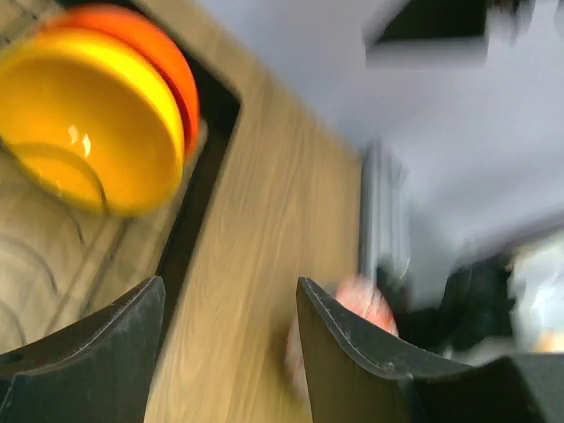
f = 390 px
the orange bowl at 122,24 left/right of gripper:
left
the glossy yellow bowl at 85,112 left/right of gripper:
left
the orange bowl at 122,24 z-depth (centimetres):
21.6
